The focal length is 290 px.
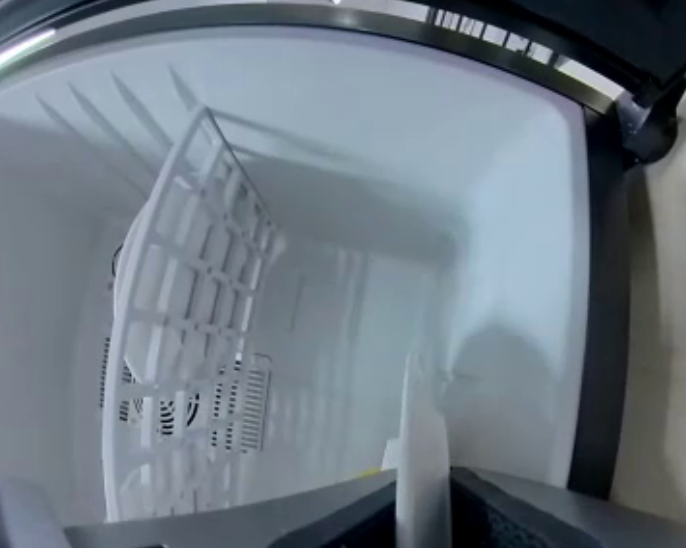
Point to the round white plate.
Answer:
(424, 440)

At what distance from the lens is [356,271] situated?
0.284m

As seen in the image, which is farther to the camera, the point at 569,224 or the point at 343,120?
the point at 343,120

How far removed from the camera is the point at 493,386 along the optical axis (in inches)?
4.06

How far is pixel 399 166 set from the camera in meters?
0.160

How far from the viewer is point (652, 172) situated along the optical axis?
0.276 ft

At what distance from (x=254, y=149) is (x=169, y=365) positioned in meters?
0.127

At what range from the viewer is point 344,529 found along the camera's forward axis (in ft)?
0.181

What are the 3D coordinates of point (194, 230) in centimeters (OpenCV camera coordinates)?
(-8.3, -2.5, 16.6)

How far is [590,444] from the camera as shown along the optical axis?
0.057m

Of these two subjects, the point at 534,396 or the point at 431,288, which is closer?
the point at 534,396

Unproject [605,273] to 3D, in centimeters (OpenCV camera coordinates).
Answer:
(8.4, -0.4, 7.1)

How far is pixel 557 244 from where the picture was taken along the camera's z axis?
3.20 inches

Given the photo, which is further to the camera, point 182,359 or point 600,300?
point 182,359

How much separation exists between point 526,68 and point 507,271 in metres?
0.089

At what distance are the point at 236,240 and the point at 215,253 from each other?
0.092ft

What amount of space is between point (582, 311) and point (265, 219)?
9.37 inches

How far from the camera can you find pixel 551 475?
2.25 inches
